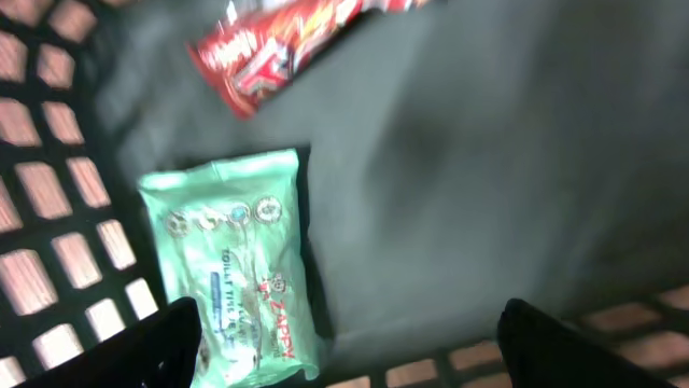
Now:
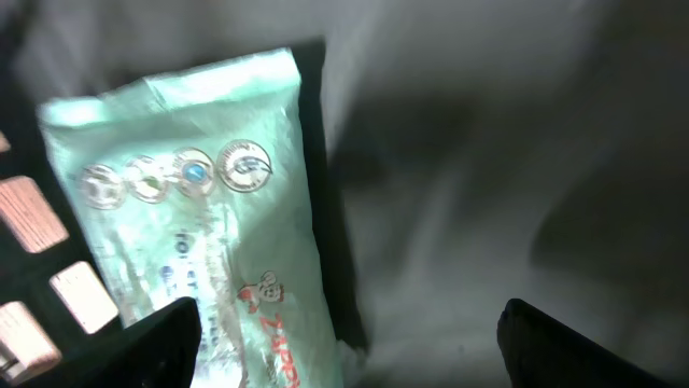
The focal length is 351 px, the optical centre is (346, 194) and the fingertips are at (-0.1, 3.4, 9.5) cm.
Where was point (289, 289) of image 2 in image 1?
[289, 283]
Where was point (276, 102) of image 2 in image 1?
[285, 176]
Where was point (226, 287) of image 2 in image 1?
[252, 281]
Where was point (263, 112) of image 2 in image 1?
[278, 181]
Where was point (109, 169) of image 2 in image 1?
[185, 212]
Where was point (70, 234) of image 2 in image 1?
[137, 259]
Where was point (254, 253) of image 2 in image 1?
[270, 261]
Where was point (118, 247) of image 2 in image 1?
[183, 260]
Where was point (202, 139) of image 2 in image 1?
[243, 195]
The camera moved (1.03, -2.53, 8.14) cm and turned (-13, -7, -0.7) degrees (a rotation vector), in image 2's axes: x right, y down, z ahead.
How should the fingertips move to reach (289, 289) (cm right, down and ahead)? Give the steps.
In image 1: (289, 283)
Lens distortion: small
Without the rotation = (289, 283) rotated by (13, 7, 0.7) degrees = (333, 200)
Shift in y = 200 - 289 = -89 px
Pixels from centre = 200 - 194 = 6 px
Depth = (focal length * move down - pixels from centre * move ahead) / shift = (351 * (-2.53) - 6 * 8.14) / (-89) = (-888.03 - 48.84) / (-89) = -936.87 / (-89) = 10.5 cm
Right of the camera = (x - centre x) * depth / focal length = (289 - 346) * 10.5 / 351 = -1.7 cm
Down from the camera = (y - centre y) * depth / focal length = (289 - 194) * 10.5 / 351 = 2.8 cm
From the fingertips = (right, down, depth) - fingertips = (-1.7, 2.8, 10.5) - (-0.1, 3.4, 9.5) = (-1.6, -0.6, 1.0) cm
Is that point where the fingertips would close? maybe
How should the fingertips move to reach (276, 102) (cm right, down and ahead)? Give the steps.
In image 1: (285, 176)
Lens distortion: small
Without the rotation = (285, 176) rotated by (13, 7, 0.7) degrees = (328, 94)
Shift in x = 328 - 276 = 52 px
Pixels from centre = 328 - 346 = -18 px
Depth = (focal length * move right - pixels from centre * move ahead) / shift = (351 * 1.03 - (-18) * 8.14) / 52 = (361.53 - (-146.52)) / 52 = 508.05 / 52 = 9.8 cm
Right of the camera = (x - centre x) * depth / focal length = (276 - 346) * 9.8 / 351 = -2.0 cm
Down from the camera = (y - centre y) * depth / focal length = (102 - 194) * 9.8 / 351 = -2.6 cm
From the fingertips = (right, down, depth) - fingertips = (-2.0, -2.6, 9.8) - (-0.1, 3.4, 9.5) = (-1.9, -6.0, 0.3) cm
Is that point where the fingertips would close? no
